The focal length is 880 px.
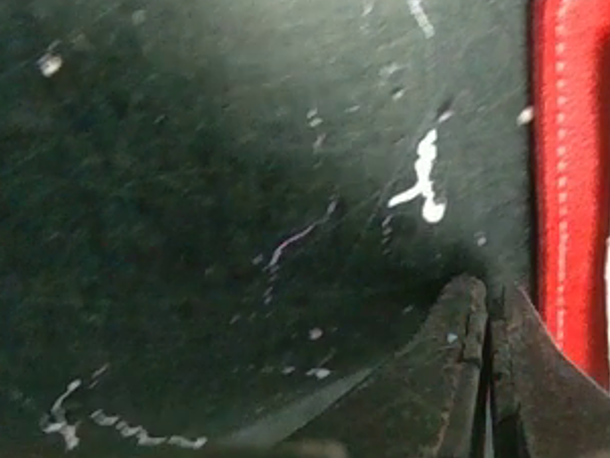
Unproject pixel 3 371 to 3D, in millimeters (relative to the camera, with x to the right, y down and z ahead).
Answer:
(-37, 18, 123)

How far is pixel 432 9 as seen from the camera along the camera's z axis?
0.12 metres

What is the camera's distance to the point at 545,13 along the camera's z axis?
119 millimetres

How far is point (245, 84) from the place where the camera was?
11.2cm

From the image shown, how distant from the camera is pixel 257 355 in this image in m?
0.14

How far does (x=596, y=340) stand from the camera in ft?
0.53

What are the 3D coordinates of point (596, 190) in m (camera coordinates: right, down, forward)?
(0.048, -0.006, 0.140)

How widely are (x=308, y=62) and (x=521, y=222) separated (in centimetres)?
5.1

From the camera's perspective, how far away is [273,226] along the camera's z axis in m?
0.13

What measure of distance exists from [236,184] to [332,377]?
0.04m

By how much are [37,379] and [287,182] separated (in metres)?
0.04

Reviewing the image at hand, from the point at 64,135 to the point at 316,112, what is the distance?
3.1cm

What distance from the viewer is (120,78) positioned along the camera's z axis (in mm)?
107

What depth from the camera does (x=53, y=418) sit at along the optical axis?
5.12 inches

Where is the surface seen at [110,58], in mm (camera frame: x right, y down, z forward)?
(-21, -19, 105)

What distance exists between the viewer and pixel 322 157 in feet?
0.40
